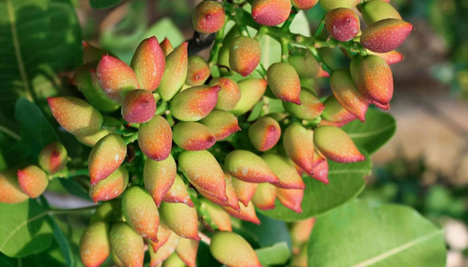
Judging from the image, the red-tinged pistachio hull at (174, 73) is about 22 millimeters long.
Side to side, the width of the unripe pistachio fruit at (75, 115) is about 13 millimeters.
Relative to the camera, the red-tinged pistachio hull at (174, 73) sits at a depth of 279 millimeters.
